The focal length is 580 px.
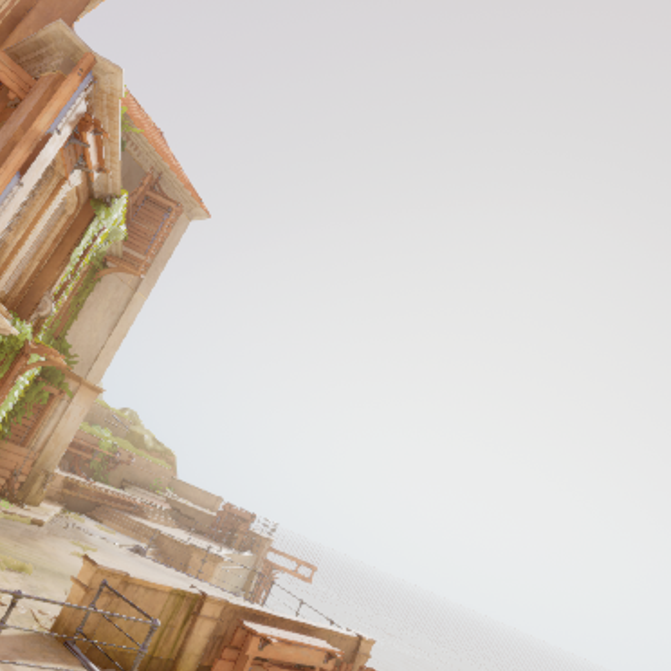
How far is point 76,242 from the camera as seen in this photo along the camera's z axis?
15.4 metres

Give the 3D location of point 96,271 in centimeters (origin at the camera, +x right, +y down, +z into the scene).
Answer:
(-853, -232, 2057)

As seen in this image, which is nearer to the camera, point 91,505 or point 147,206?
point 147,206

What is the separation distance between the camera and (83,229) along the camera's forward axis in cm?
1548

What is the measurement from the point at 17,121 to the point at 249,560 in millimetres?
28805

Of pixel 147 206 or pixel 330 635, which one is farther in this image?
pixel 147 206

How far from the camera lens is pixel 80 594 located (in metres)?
9.28

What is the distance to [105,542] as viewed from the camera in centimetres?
2043

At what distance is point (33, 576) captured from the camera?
12120 millimetres

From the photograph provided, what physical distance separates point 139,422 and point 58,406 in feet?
76.0

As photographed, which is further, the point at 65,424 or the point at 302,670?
the point at 65,424

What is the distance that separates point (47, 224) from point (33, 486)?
9993 mm

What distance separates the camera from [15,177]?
31.1ft

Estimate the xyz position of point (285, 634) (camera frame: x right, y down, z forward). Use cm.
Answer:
(-101, 603, 1191)

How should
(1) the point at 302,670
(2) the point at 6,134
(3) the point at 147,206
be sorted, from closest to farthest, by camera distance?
(2) the point at 6,134 < (1) the point at 302,670 < (3) the point at 147,206

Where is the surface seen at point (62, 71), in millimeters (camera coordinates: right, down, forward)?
(-5114, -4959, 10674)

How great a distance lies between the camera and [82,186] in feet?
47.9

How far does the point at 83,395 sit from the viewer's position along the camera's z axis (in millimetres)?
21300

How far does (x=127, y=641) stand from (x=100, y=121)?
385 inches

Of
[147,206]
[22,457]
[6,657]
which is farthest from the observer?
[147,206]

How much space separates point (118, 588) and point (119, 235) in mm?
12091

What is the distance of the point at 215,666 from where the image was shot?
36.0 ft

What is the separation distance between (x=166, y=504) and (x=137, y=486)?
1880mm
